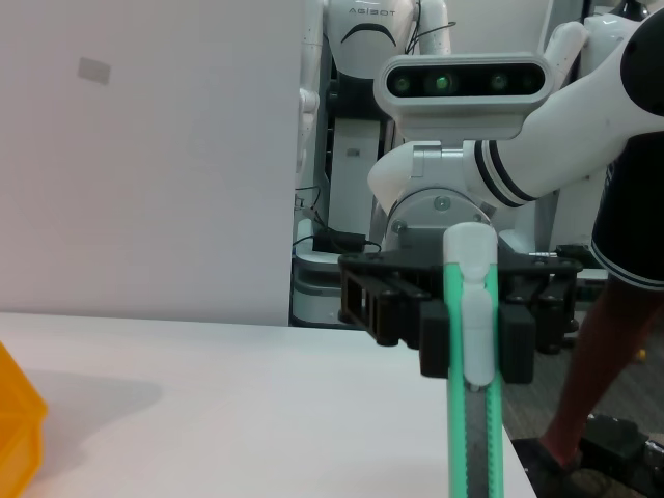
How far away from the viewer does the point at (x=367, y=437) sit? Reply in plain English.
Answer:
From the lens, the point at (x=367, y=437) is about 52.6 cm away.
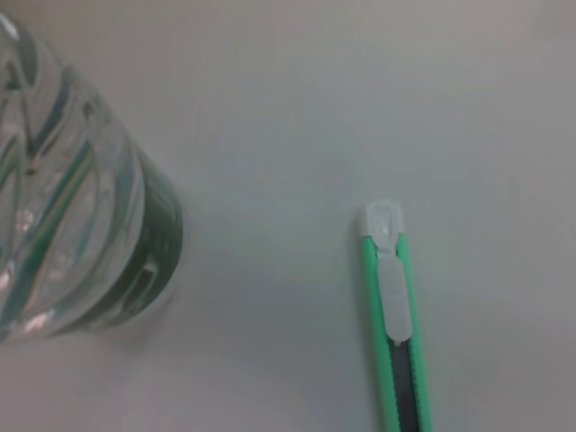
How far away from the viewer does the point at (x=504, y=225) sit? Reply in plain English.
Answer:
From the lens, the point at (x=504, y=225) is about 22.0 cm away.
